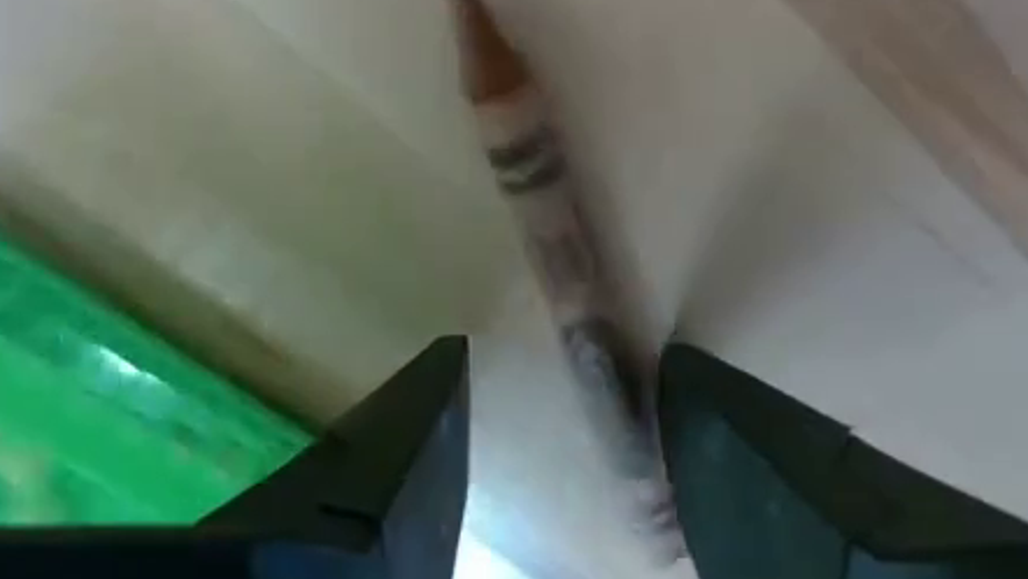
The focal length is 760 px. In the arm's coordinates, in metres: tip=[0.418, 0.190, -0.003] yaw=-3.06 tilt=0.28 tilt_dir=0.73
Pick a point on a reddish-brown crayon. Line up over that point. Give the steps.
Reddish-brown crayon: pixel (533, 212)
Spot straight below the gripper: (567, 370)
Offset right in the picture ≈ -0.005 m
Offset up in the picture ≈ 0.026 m
Picture right, in the arm's axes = (cos(yaw), sin(yaw)) = (cos(-3.06), sin(-3.06)) = (-0.997, -0.082)
Picture up, in the arm's axes = (-sin(yaw), cos(yaw)) = (0.082, -0.997)
Move = offset right * picture right + offset up * picture up = -0.005 * (-0.997, -0.082) + 0.026 * (0.082, -0.997) = (0.007, -0.026) m
Target = tip + move = (0.418, 0.190) + (0.007, -0.026) = (0.425, 0.164) m
Length of the move = sqrt(0.007^2 + (-0.026)^2) = 0.027 m
Lined up already (within 0.02 m)? 0.027 >= 0.02, so no
